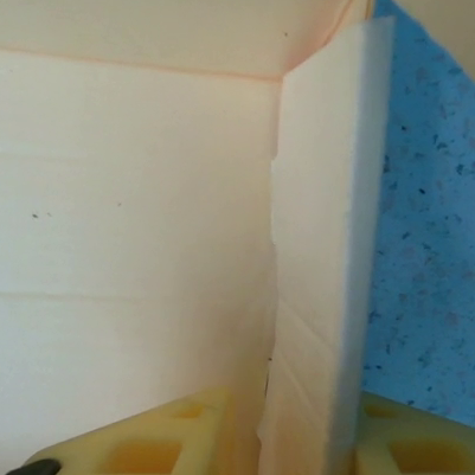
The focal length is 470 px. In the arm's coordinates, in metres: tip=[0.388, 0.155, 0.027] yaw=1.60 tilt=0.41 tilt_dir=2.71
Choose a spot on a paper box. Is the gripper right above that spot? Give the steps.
Paper box: pixel (140, 133)
Going straight down, the gripper lands at: (282, 410)
Offset right in the image ≈ -0.026 m
Offset up in the image ≈ 0.056 m
Image right, in the arm's axes = (cos(yaw), sin(yaw)) = (cos(1.60), sin(1.60)) = (-0.029, 1.000)
Image up, in the arm's axes = (-sin(yaw), cos(yaw)) = (-1.000, -0.029)
Move = offset right × image right + offset up × image up = -0.026 × (-0.029, 1.000) + 0.056 × (-1.000, -0.029) = (-0.055, -0.028) m
Target = tip + move = (0.388, 0.155) + (-0.055, -0.028) = (0.333, 0.127) m
Length of the move = √((-0.055)² + (-0.028)²) = 0.062 m
Lined up (within 0.02 m)? 0.062 ≥ 0.02, so no
